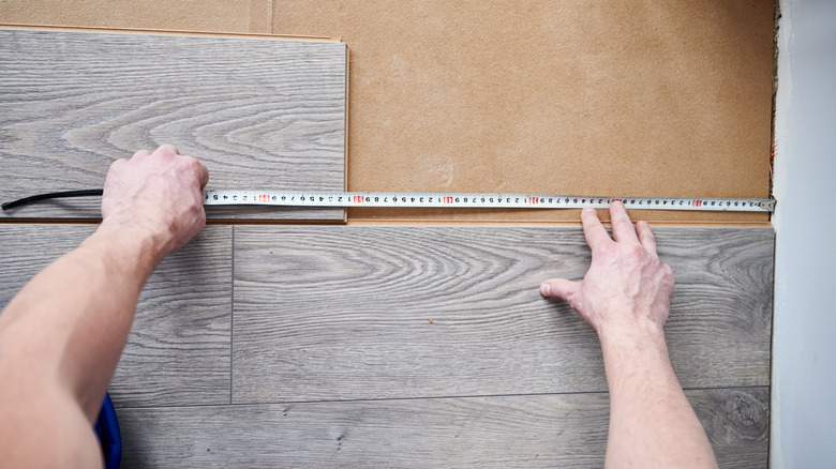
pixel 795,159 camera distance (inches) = 28.0
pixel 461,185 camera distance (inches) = 27.7
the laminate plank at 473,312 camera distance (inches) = 26.9
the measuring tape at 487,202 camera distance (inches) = 27.4
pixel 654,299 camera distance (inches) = 25.6
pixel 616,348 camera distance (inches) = 24.5
